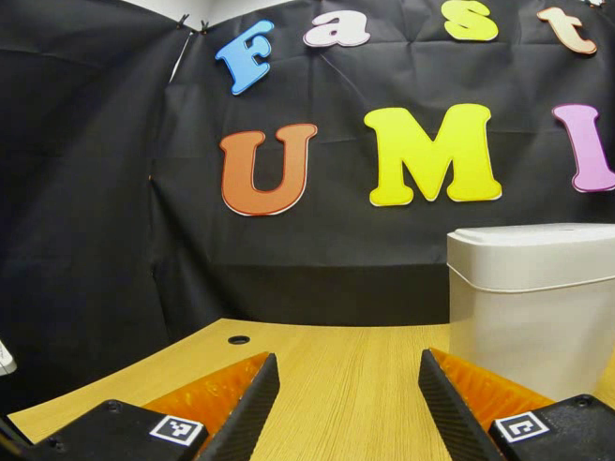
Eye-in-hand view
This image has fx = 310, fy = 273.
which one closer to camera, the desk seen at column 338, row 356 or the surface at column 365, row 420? Should be the surface at column 365, row 420.
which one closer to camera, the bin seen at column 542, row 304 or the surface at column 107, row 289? Should be the bin seen at column 542, row 304.
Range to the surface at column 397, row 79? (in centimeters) Roughly 71.9 cm.
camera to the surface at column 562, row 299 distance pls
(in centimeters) Somewhere near 17.2 cm.
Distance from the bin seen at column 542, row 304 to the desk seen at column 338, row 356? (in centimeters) Best guess: 42.1 cm.
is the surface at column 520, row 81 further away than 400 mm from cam yes
